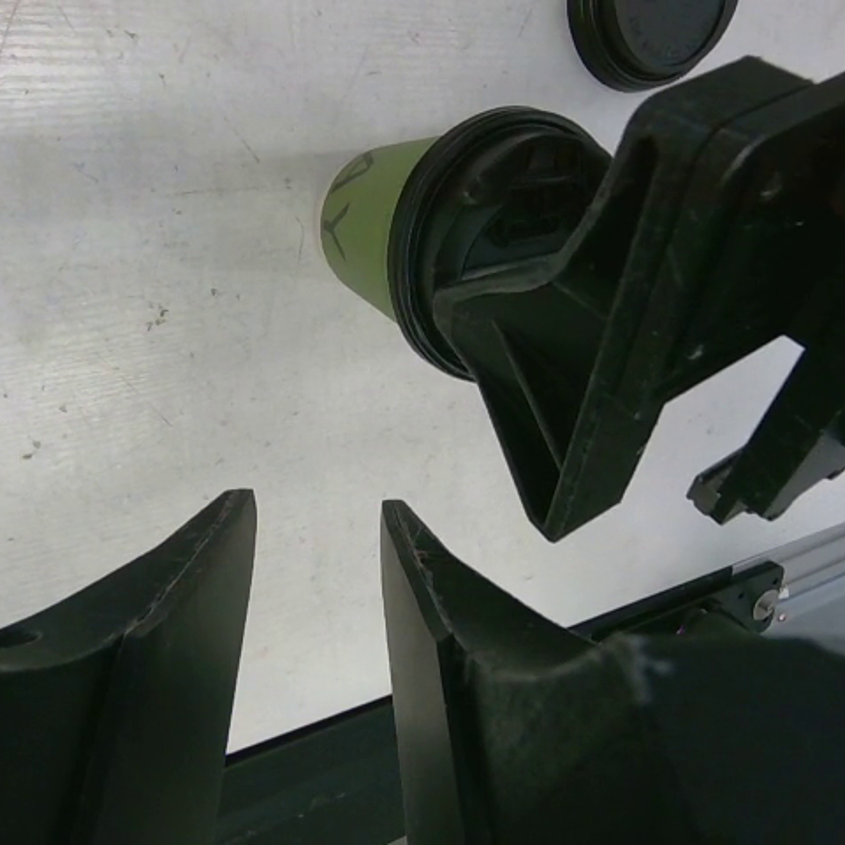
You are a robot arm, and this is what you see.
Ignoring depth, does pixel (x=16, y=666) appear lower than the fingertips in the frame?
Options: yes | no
yes
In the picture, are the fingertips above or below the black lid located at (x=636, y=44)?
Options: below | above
below
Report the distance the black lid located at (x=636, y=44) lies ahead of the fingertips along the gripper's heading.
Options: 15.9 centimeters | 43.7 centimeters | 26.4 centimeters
26.4 centimeters
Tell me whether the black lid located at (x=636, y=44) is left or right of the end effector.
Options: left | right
right
